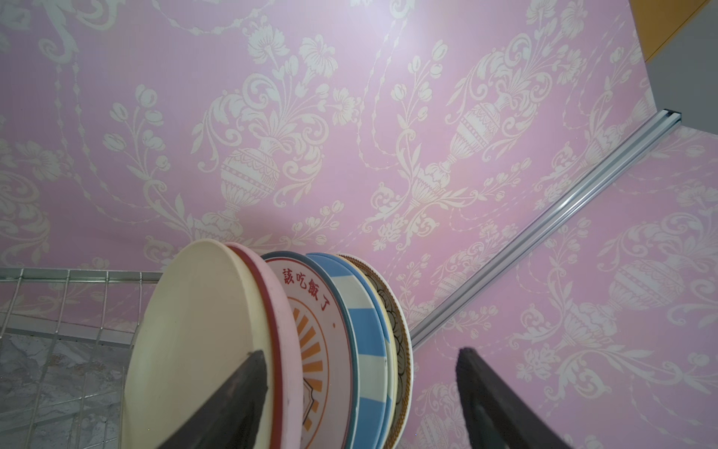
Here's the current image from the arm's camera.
Please report the distance between the lens and the surface at <438, 192>. Tell me briefly. Answer: Around 19.8in.
How much distance separates the camera from the surface at <604, 393>? Tell me briefly. Answer: About 17.8in.
How far apart, point to point, are the surface at <438, 192> and the surface at <191, 206>? Tell me briefly. Answer: They're about 17.3in apart.
Tell me the distance from the viewpoint to the surface at <63, 403>. Tell me briefly. Answer: Depth: 14.7in.
At what distance from the camera does the surface at <191, 206> appear? Tell me briefly. Answer: Somewhere near 15.6in.
Tell me the distance from the viewpoint to the surface at <92, 358>. Tell me briefly. Answer: Depth: 16.3in.
At what distance from the camera does the surface at <433, 66> appear? Tell me briefly. Answer: Estimated at 14.7in.
